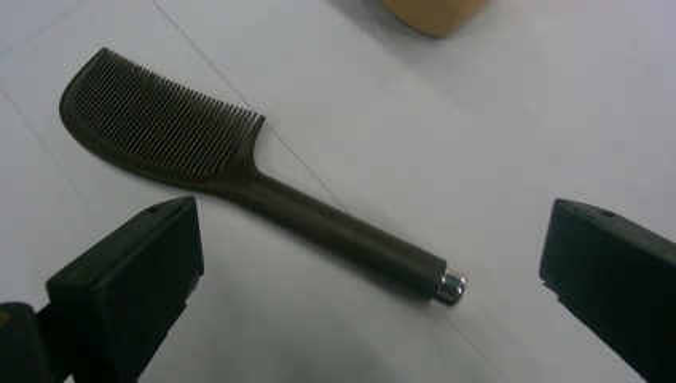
**Is the width of the brush handle at x=413, y=270 over 40 mm?**
no

**Which horizontal direction in the frame leads the comb at x=169, y=133 to the brush handle at x=413, y=270?**
right

**Which way in the image, up or down, should the robot move the brush handle at x=413, y=270 to put it at the comb at x=169, y=133?**
up

